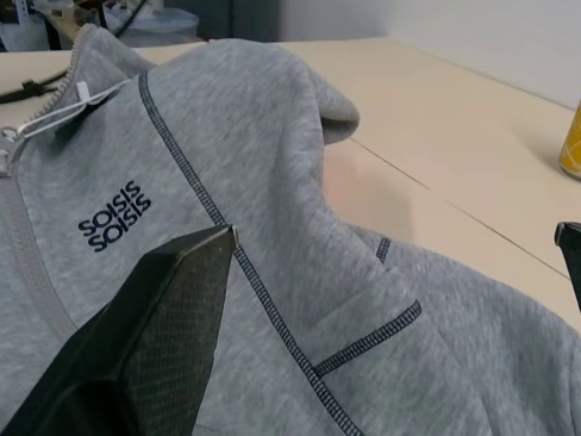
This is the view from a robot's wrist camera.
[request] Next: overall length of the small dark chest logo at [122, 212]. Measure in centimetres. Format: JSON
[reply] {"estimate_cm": 3.6}
